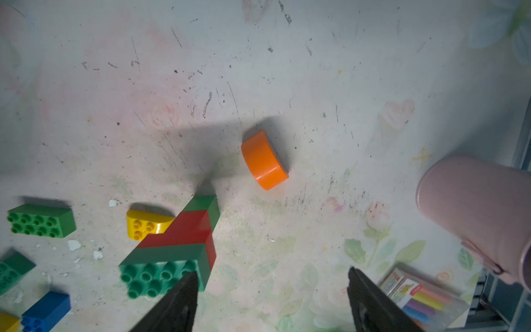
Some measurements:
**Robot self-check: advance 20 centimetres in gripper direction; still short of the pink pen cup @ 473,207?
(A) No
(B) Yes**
(A)

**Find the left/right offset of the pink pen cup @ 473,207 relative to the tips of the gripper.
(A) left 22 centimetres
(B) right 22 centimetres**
(B)

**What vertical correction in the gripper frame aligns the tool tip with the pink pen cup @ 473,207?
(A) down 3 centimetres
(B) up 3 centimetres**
(A)

